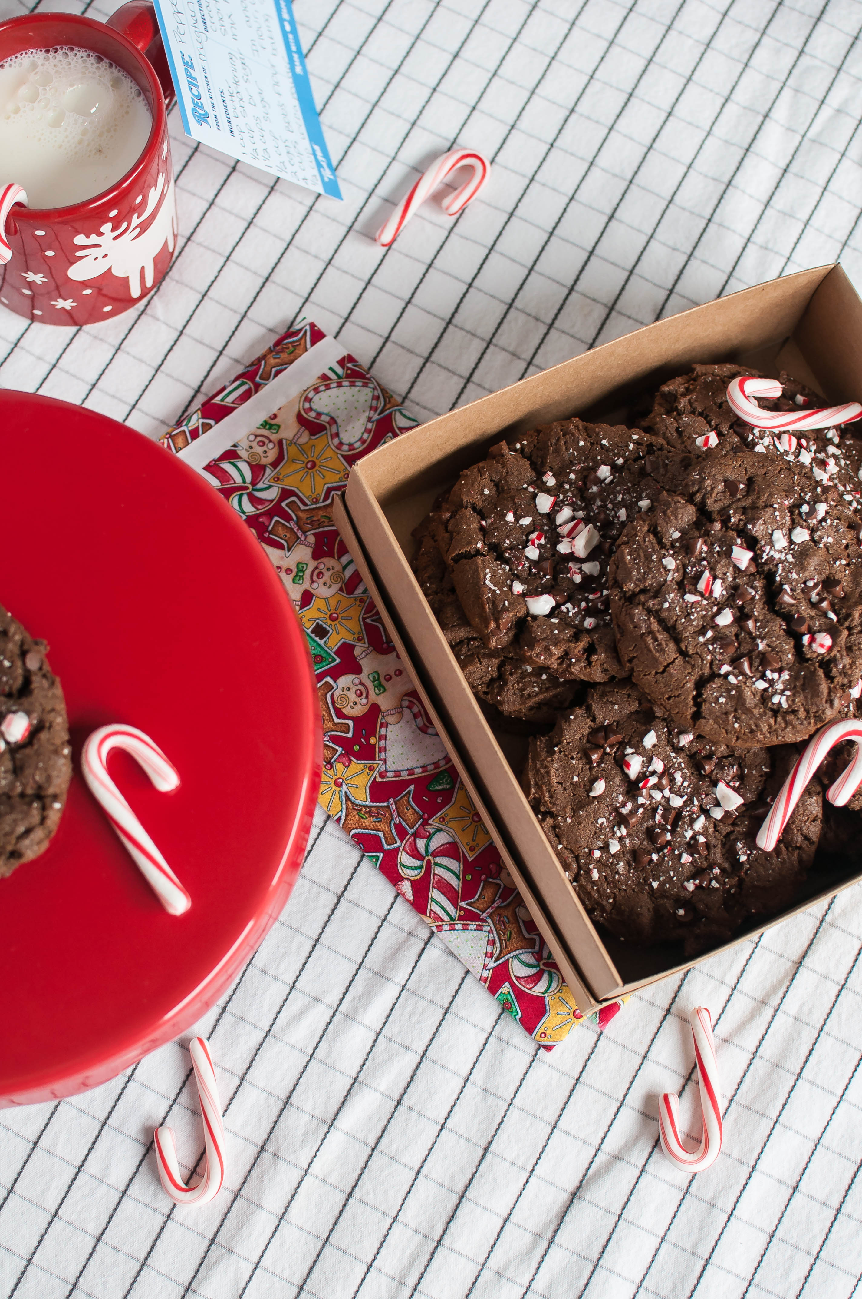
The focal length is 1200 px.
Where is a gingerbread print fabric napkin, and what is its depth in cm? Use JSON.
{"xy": [364, 670], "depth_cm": 46.8}
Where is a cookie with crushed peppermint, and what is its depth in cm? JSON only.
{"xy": [666, 821], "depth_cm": 42.5}
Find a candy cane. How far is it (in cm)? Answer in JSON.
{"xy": [126, 813], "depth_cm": 32.5}
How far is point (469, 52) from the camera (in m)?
0.520
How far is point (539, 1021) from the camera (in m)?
0.457
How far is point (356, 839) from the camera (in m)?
0.462
